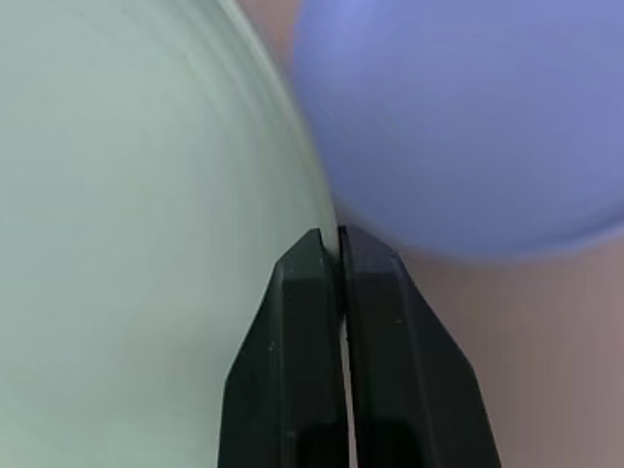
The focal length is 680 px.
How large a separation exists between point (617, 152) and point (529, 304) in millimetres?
63

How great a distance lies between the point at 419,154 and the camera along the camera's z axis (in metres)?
0.283

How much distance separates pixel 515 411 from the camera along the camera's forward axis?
25.0 centimetres

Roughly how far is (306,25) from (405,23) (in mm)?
45

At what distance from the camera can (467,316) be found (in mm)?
269

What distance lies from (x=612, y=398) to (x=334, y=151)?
0.144 meters

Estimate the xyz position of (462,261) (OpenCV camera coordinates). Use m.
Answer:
(0.060, 0.011, 0.275)

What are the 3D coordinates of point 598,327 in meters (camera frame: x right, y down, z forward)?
(0.101, 0.033, 0.243)

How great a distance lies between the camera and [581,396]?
24.1cm

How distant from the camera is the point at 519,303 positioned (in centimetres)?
26.0

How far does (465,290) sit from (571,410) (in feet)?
0.189

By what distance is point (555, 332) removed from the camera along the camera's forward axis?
0.250m

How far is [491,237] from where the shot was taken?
257 mm

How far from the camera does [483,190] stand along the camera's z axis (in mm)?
267

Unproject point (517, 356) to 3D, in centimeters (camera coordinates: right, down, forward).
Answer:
(7.6, 4.5, 25.5)

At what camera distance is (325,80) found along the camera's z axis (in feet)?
1.003

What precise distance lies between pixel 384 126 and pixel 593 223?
0.311 ft

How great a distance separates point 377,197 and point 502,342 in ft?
0.245
